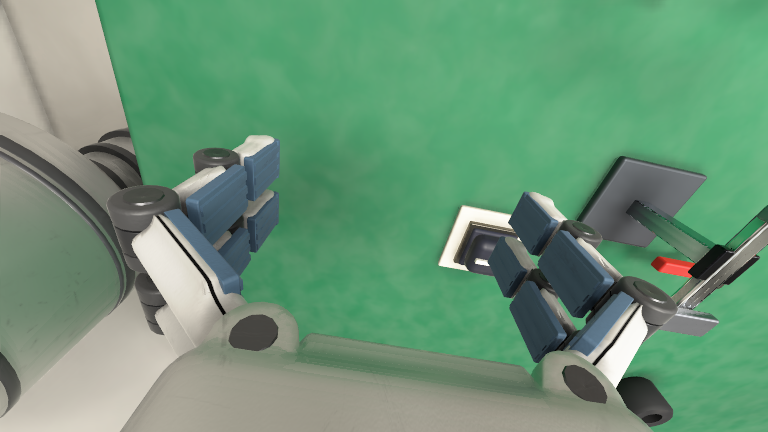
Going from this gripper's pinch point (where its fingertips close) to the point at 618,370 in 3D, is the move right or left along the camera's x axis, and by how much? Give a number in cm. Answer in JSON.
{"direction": "right", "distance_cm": 4.9}

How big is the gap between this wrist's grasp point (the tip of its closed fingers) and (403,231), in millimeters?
251

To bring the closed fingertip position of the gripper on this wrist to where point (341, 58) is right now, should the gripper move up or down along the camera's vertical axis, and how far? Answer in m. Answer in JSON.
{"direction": "up", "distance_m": 0.156}

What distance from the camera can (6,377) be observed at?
0.288m

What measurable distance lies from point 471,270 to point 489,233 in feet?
0.178

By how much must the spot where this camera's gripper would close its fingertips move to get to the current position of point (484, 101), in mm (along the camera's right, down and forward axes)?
(103, -119, 158)

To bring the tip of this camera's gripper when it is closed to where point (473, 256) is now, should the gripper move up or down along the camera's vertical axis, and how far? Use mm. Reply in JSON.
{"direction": "down", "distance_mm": 57}

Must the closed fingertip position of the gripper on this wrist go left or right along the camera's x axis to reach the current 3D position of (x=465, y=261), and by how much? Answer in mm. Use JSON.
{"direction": "right", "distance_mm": 104}

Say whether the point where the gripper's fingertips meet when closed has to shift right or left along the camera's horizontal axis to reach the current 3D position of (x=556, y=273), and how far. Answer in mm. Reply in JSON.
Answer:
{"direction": "right", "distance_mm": 61}

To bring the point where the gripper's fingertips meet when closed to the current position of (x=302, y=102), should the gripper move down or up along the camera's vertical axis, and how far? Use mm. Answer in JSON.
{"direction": "up", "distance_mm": 120}

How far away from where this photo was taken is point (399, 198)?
0.371 metres

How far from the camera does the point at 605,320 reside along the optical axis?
7.2cm

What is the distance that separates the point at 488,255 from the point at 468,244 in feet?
0.100

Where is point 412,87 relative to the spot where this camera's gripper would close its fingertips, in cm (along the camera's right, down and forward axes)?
(2.4, -13.2, 15.2)

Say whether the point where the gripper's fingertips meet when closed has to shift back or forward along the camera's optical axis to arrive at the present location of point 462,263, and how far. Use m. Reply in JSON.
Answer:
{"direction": "forward", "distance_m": 0.246}

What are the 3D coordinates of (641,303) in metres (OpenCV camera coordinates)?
(0.075, 0.025, 0.082)

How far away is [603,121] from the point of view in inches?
12.36

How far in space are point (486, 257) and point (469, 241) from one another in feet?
0.099

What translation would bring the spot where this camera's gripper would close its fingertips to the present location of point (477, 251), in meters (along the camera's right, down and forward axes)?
(0.113, 0.050, 0.211)

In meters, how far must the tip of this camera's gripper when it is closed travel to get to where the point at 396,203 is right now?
0.227
